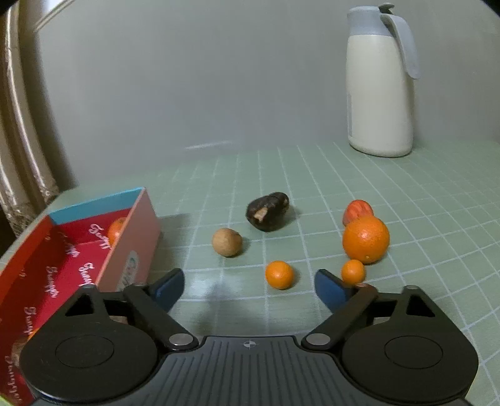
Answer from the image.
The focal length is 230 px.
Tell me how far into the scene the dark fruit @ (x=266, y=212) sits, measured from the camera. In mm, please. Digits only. 219
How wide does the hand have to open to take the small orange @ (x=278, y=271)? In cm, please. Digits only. 2.1
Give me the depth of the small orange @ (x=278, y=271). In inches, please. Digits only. 6.6
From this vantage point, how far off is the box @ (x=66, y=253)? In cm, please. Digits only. 24.6
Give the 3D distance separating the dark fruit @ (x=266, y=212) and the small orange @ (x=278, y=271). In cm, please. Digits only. 6.8
